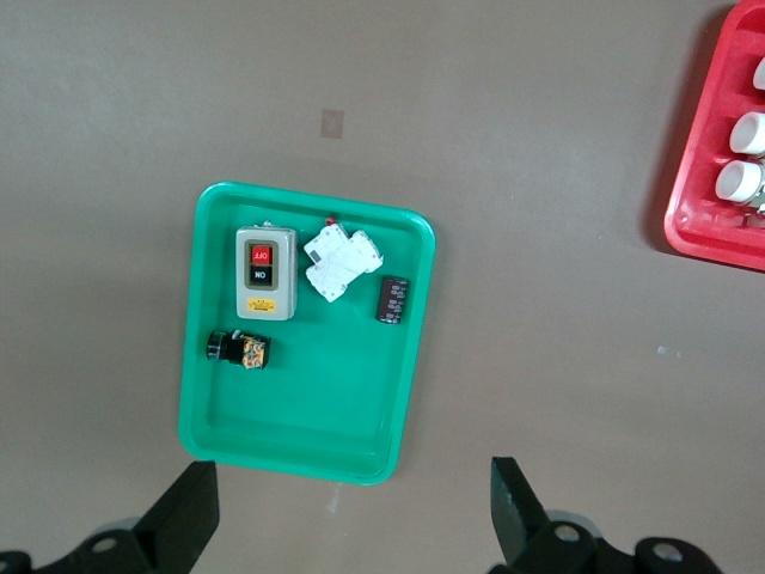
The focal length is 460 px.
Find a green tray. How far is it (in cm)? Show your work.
Location: (323, 413)
Edges: (277, 470), (321, 196)
Apparent size = √((321 - 277)² + (470 - 196)²) = 278 px
Actual size ≈ 33.1 cm
Distance = focal length · actual size / apparent size = 460 · 33.1 / 278 = 54.8 cm
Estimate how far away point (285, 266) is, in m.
0.489
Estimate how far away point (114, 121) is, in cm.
51.1
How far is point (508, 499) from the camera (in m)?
0.125
